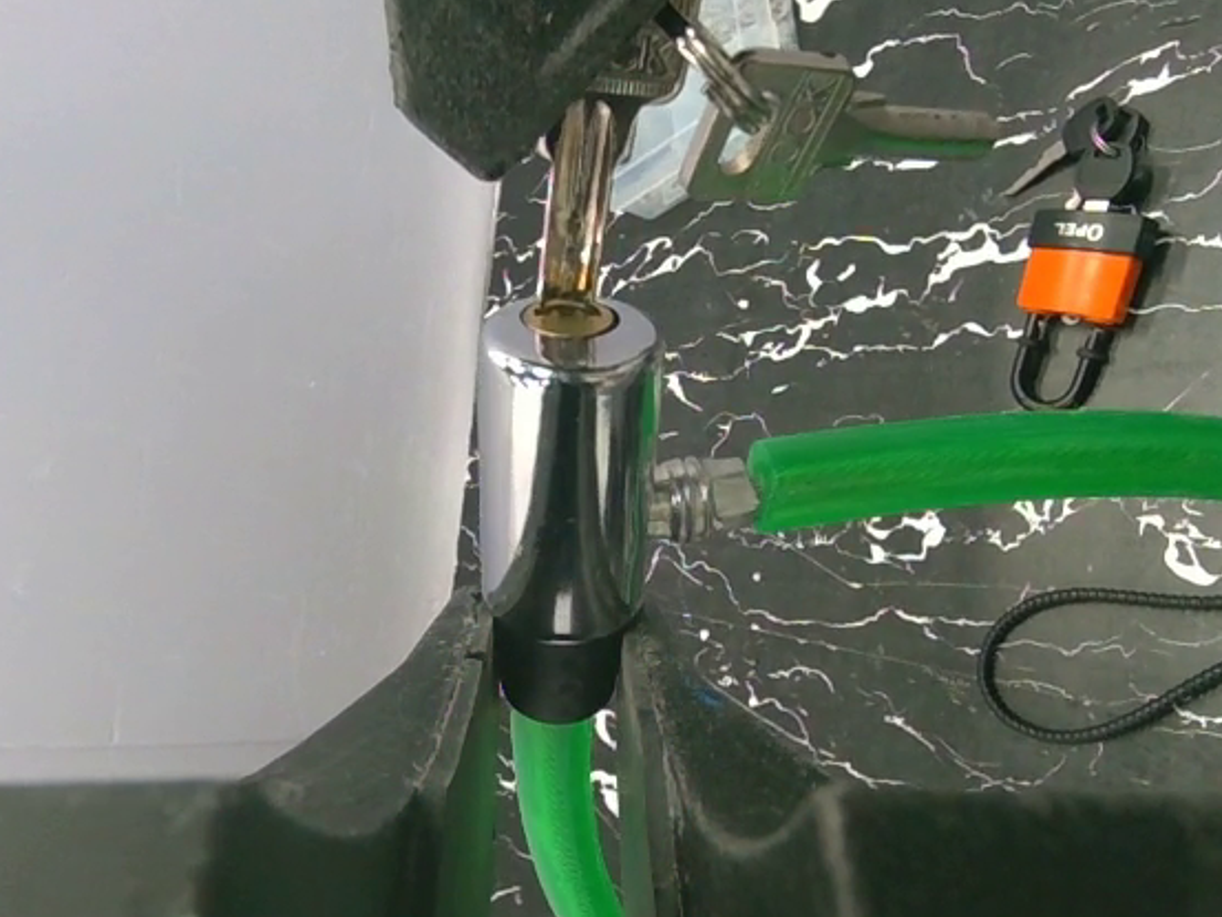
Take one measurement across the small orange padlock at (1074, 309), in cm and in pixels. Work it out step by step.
Real size ~ 4.1 cm
Endpoints: (1020, 299), (1126, 319)
Size in pixels = sqrt((1126 - 1020)**2 + (319 - 299)**2) = 108 px
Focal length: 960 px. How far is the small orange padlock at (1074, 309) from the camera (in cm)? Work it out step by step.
Distance = focal length * real size / size in pixels = 960 * 4.1 / 108 = 36.4 cm
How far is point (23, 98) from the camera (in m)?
0.55
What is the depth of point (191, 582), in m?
0.63
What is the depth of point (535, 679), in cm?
12.5
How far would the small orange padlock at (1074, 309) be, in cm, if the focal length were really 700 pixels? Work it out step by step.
Distance = focal length * real size / size in pixels = 700 * 4.1 / 108 = 26.6 cm
